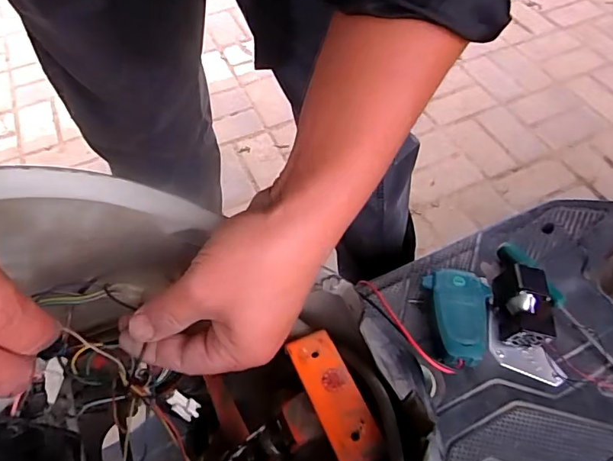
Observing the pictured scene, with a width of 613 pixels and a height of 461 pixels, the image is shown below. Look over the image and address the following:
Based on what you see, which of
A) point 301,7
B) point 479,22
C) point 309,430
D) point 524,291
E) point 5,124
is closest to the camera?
point 479,22

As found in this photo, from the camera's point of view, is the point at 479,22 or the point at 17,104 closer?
the point at 479,22

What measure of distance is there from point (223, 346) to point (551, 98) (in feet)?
3.941

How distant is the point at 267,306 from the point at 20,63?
1.515m

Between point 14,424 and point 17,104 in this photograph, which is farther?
point 17,104

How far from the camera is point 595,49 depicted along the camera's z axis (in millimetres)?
1246

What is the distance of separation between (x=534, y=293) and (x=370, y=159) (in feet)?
1.167

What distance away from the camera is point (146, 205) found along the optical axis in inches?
10.59

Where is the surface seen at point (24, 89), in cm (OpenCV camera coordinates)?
(-79.6, -39.7, 132.8)

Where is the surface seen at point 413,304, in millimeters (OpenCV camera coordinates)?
(123, 84, 537)

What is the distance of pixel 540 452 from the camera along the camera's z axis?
0.445 m

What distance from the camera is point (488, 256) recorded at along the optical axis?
58.5cm

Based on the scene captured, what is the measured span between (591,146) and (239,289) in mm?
1047

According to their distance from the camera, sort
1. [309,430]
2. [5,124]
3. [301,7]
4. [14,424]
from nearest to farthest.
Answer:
[14,424]
[309,430]
[301,7]
[5,124]

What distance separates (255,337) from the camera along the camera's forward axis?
237 mm

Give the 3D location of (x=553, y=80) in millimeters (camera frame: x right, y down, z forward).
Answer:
(657, -399, 1214)

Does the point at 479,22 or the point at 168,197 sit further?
the point at 168,197

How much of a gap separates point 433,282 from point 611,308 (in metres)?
0.208

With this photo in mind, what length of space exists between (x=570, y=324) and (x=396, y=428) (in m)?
0.347

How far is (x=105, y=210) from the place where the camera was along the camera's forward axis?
31.6cm

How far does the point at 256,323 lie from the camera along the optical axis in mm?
234

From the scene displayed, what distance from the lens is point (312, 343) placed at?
341 millimetres

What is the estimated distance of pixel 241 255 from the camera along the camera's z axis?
22.6 centimetres
